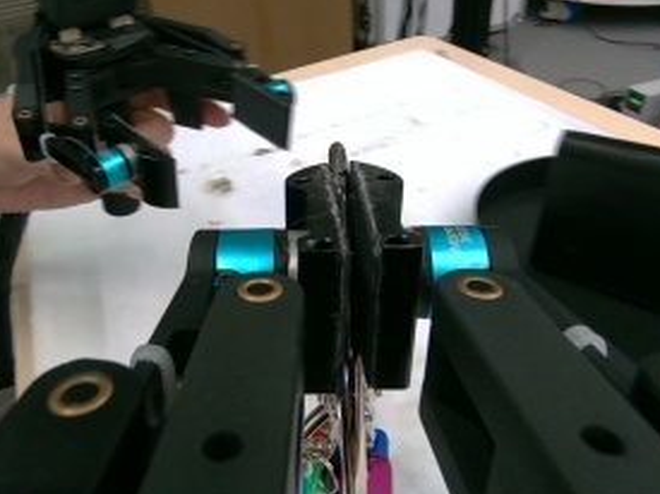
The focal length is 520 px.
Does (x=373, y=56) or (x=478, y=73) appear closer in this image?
(x=478, y=73)

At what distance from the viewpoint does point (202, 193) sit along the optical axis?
0.455m

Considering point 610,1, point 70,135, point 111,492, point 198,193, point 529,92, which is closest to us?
point 111,492

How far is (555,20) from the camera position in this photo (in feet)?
8.925

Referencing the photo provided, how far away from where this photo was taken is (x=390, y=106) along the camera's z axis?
1.857ft

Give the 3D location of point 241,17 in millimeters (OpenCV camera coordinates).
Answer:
(-315, -810, 1808)

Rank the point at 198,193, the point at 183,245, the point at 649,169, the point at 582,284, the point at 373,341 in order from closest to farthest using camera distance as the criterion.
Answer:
the point at 373,341
the point at 649,169
the point at 582,284
the point at 183,245
the point at 198,193

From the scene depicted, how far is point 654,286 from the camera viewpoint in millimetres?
313

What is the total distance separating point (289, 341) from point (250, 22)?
6.455 feet

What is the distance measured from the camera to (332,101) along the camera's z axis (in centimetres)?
58.3

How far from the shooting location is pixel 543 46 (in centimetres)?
246.2

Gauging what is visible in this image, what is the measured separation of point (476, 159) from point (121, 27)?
32.1 centimetres

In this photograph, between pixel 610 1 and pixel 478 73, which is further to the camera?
pixel 610 1

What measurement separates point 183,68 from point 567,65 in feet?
7.902

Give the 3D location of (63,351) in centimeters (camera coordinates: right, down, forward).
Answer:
(-17.0, 6.7, 32.4)

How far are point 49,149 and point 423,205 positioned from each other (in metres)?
0.288

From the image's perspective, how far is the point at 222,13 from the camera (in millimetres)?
1770

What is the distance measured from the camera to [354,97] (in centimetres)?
59.1

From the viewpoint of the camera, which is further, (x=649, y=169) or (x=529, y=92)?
(x=529, y=92)

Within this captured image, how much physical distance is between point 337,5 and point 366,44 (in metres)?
0.209

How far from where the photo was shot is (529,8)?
9.135ft

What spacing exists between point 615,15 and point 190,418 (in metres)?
3.280

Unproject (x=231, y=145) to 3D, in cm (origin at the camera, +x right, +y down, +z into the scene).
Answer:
(-10.0, -10.4, 52.3)
